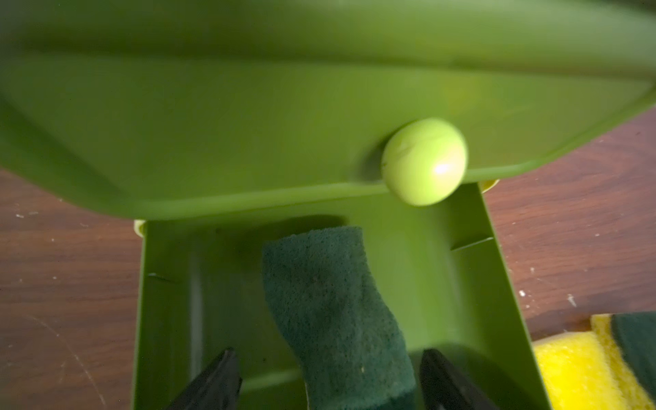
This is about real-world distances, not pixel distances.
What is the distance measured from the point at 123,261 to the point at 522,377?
249mm

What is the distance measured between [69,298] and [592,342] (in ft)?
1.208

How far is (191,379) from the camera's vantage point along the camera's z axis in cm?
12.5

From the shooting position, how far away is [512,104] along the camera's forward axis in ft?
0.215

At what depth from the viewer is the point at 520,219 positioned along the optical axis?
23.1 centimetres

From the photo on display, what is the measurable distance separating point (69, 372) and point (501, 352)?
24.9 centimetres

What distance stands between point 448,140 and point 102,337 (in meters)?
0.191

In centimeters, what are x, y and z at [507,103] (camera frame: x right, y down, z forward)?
(5.1, -3.0, 6.5)

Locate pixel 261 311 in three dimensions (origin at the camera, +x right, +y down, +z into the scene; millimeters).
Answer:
(-41, 55, 144)

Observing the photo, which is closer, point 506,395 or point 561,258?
point 506,395

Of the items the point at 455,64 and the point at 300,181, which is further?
the point at 300,181

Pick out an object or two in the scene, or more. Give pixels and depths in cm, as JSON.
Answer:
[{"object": "sponge", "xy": [330, 301], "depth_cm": 12.5}, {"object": "drawer", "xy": [462, 284], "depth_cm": 16.9}]

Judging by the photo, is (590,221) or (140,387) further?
(590,221)

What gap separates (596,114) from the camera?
7.9cm

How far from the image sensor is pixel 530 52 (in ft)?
0.165

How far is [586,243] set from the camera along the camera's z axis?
24.7 centimetres

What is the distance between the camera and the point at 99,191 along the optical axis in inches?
2.54

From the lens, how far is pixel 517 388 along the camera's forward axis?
0.445 feet
